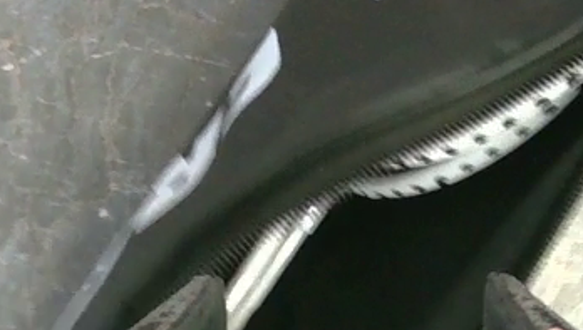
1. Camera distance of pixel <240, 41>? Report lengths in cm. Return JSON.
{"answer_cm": 36.9}
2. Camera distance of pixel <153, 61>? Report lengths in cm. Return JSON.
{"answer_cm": 36.0}
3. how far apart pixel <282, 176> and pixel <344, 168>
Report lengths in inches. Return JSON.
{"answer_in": 0.6}
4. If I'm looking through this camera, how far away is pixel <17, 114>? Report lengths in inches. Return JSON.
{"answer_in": 13.7}
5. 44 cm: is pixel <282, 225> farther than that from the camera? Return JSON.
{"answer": false}
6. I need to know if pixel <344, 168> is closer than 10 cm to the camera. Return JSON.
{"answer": false}
